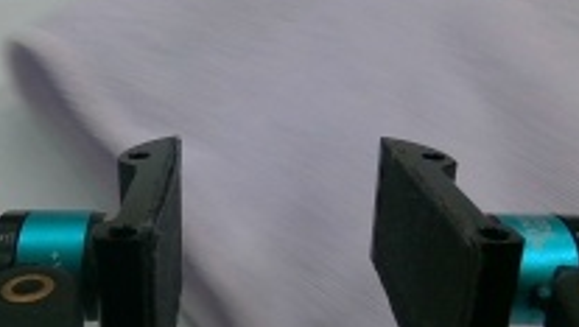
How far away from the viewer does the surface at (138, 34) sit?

That's 0.18m.

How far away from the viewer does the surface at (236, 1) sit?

That's 0.19m.

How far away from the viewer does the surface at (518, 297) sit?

That's 0.08m.

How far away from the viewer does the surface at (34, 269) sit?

That's 0.07m.

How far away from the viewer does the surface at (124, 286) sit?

That's 0.07m.

